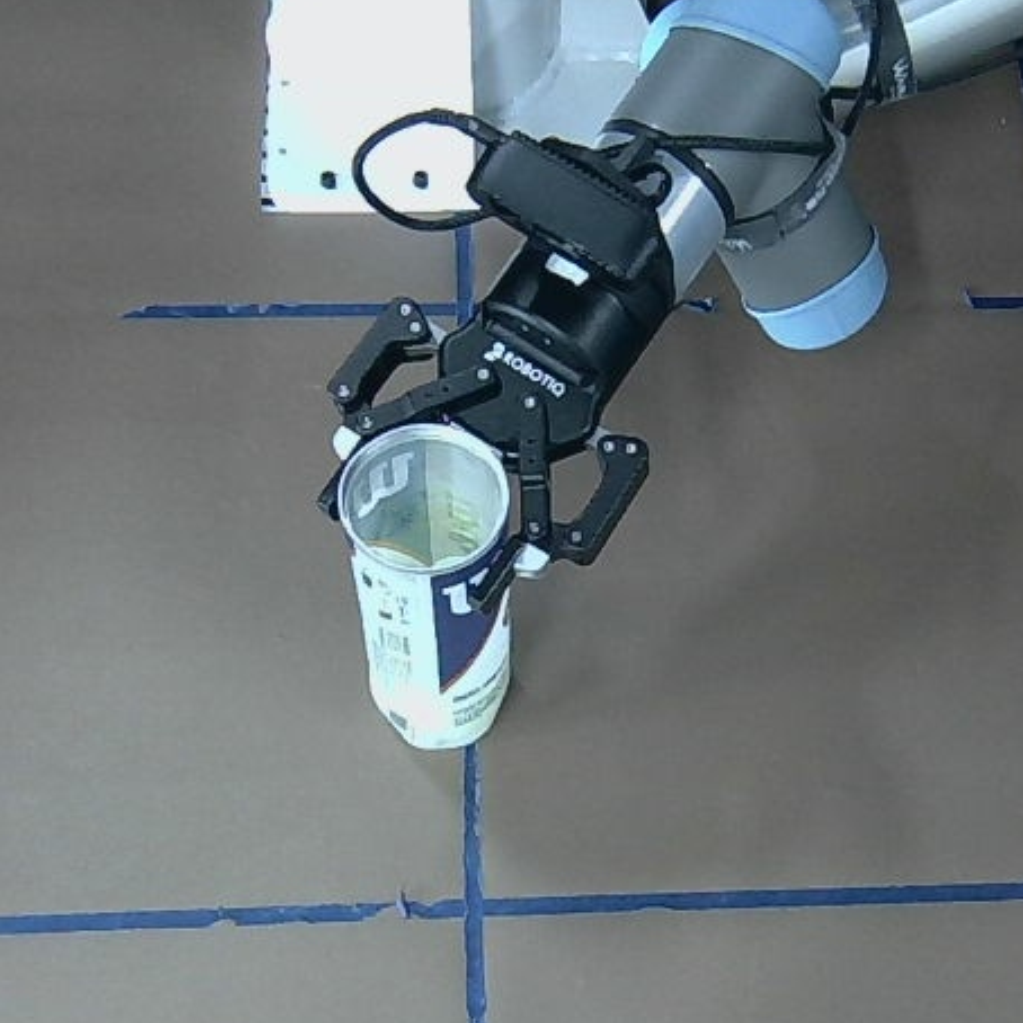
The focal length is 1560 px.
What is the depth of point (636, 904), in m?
0.839
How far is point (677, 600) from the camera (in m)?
0.920
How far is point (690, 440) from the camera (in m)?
0.962
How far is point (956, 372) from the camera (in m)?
0.997
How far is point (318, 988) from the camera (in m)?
0.814
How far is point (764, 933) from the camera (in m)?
0.839
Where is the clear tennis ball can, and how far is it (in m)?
(424, 505), 0.760 m
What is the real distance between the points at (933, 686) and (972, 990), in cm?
17.9
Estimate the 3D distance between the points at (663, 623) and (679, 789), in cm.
10.6
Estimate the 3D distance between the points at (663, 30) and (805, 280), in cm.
20.3
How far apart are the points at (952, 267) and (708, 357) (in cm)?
18.1
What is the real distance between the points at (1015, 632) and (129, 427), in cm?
54.9
